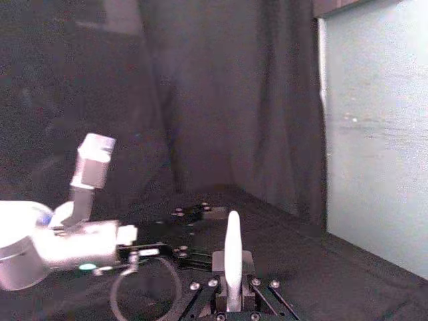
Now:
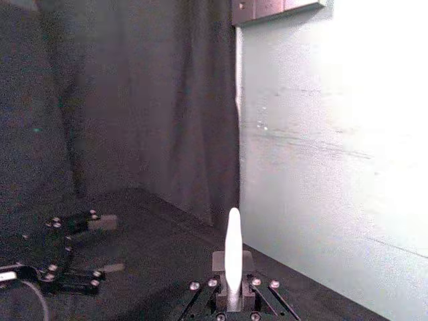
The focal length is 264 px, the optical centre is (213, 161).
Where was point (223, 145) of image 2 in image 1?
[308, 139]
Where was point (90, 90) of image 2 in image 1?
[185, 98]
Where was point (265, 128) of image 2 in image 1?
[354, 120]
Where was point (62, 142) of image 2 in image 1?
[164, 144]
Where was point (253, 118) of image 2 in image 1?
[340, 110]
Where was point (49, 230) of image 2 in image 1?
[174, 218]
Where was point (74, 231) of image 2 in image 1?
[192, 219]
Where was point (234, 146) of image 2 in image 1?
[320, 140]
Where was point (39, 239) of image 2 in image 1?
[170, 224]
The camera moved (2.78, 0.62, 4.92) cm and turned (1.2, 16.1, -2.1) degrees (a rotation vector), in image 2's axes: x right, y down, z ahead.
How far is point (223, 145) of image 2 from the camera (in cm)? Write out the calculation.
Match in image 1: (308, 139)
Lens distortion: small
Without the rotation = (308, 139) rotated by (-1.2, -16.1, 2.1) degrees = (231, 148)
Disparity in x = 231 − 223 = 8 px, too small to triangulate
Estimated depth ≈ 83.7 cm
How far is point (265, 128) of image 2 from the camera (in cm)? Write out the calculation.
Match in image 1: (354, 120)
Lens distortion: small
Without the rotation = (354, 120) rotated by (-1.2, -16.1, 2.1) degrees = (270, 133)
Disparity in x = 270 − 265 = 5 px, too small to triangulate
Estimated depth ≈ 78.5 cm
